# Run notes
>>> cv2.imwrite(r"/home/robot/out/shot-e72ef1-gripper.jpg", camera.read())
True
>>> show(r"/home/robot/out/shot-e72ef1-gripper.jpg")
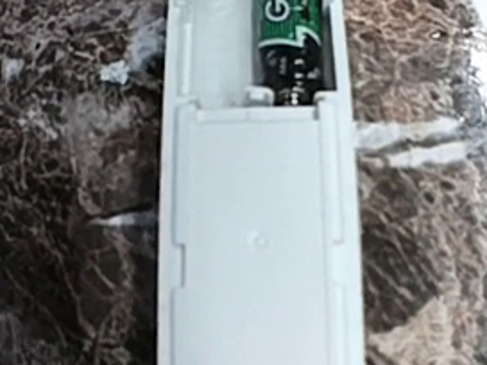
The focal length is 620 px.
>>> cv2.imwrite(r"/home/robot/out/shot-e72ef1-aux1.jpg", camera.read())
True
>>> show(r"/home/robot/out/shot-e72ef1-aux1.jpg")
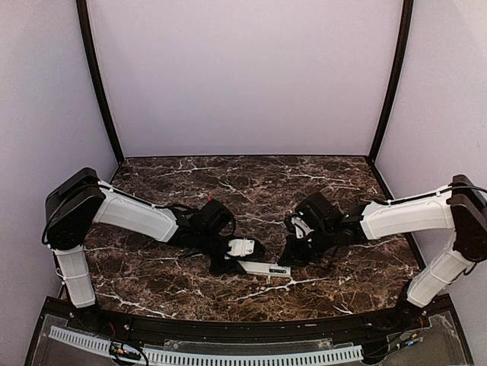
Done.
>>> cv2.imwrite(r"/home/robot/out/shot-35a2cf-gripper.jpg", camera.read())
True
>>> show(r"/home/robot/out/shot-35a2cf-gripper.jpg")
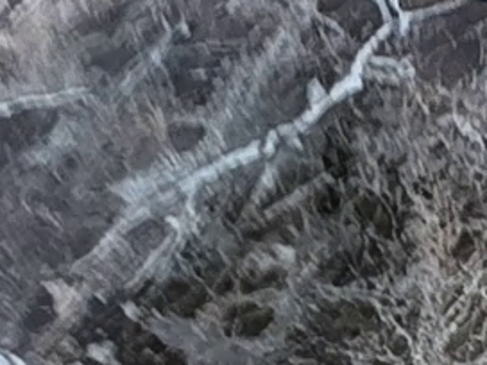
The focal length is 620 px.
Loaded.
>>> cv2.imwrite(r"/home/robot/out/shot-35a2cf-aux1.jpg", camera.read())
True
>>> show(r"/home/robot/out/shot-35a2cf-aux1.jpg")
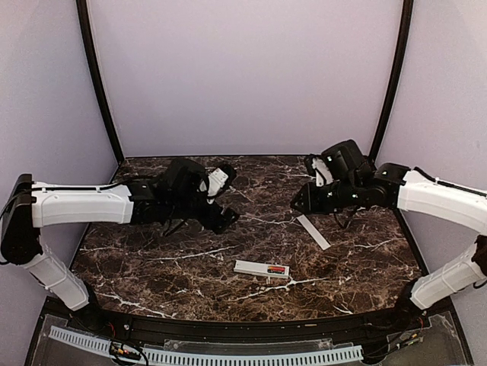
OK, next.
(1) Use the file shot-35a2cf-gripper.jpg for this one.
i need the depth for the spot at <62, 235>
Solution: I'd estimate 249 mm.
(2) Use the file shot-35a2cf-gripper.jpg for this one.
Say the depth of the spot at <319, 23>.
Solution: Looks like 282 mm.
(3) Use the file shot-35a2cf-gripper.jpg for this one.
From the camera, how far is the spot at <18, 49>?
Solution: The depth is 297 mm.
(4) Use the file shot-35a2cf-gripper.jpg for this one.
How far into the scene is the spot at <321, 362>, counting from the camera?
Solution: Close to 216 mm.
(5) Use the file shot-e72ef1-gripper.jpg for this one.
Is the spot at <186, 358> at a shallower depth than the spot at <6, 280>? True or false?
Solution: true
